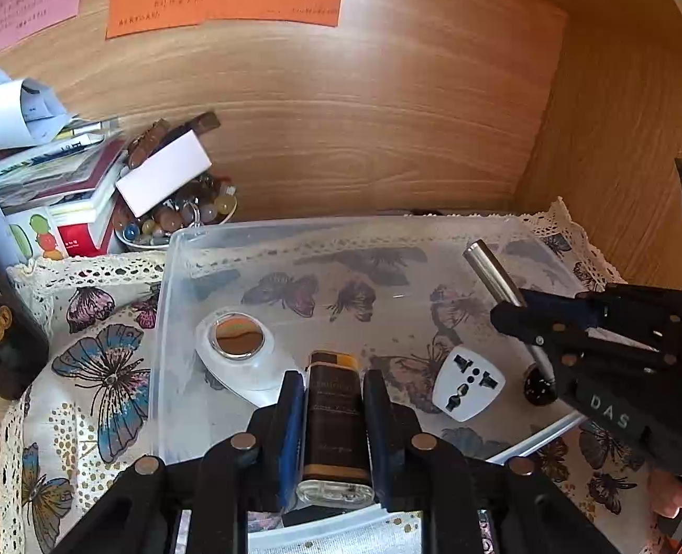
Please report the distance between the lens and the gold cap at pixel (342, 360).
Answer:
11.9 centimetres.
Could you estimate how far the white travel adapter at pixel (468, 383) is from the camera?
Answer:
15.4 centimetres.
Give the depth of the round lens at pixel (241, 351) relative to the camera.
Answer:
15.2 centimetres.
